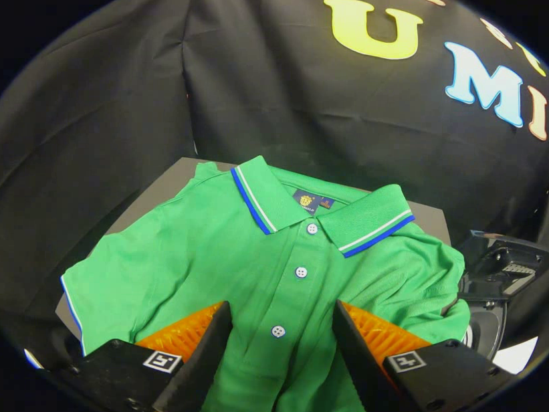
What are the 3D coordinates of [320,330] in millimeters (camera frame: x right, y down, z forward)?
(30, 96, 122)

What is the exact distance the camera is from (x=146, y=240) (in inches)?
7.37

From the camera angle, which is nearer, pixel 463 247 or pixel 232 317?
pixel 232 317

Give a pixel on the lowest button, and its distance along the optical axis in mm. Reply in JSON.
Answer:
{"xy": [277, 332], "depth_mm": 121}

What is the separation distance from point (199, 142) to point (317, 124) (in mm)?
435

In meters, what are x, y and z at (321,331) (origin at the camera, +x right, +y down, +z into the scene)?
(0.031, 0.096, 0.121)

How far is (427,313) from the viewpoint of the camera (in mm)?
108

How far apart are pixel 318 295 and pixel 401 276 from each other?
2.59 inches

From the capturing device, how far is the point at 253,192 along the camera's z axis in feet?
0.680

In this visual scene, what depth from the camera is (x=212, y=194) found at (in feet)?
0.722

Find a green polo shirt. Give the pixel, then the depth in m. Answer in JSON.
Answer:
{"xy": [229, 260], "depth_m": 0.171}

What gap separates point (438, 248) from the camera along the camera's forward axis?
0.496 feet

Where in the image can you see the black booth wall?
(121,106)

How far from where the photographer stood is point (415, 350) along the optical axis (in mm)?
56

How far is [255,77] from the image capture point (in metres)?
0.595

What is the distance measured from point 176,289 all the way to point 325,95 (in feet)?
2.326

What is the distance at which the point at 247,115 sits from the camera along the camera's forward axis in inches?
27.37

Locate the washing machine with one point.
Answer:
(499, 273)

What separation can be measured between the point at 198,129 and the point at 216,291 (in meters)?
0.738

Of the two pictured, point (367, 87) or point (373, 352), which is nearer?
point (373, 352)

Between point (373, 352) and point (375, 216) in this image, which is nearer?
point (373, 352)
